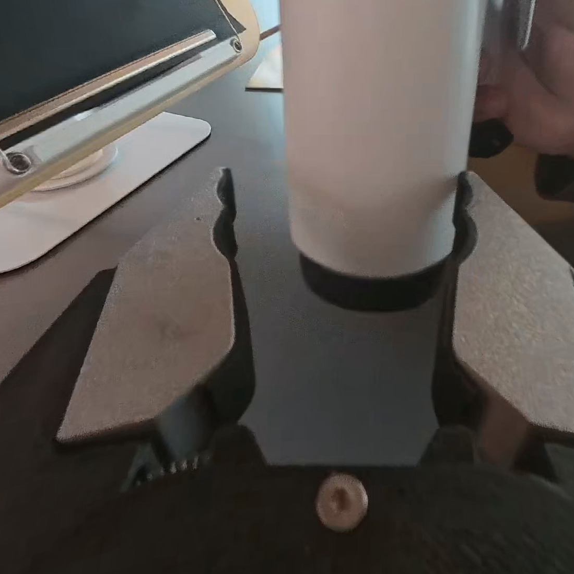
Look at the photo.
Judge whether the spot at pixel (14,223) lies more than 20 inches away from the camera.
No
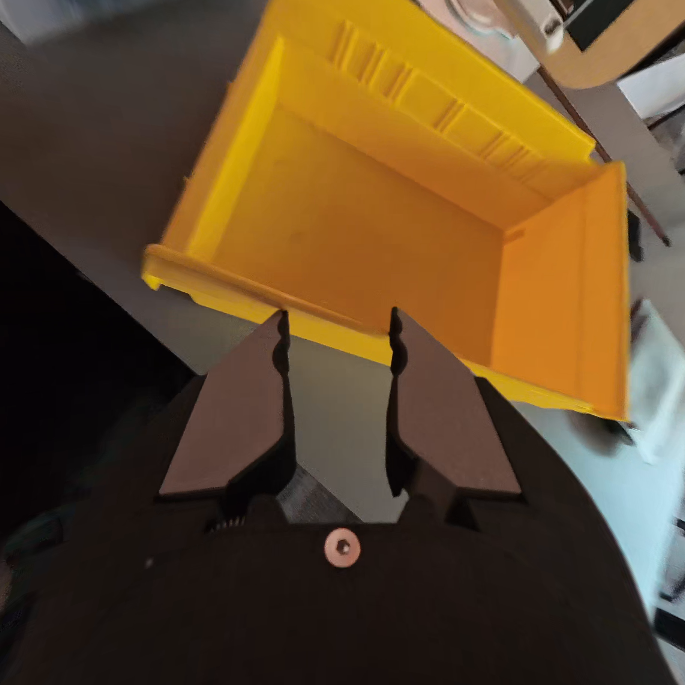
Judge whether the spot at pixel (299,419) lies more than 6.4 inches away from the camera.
Yes
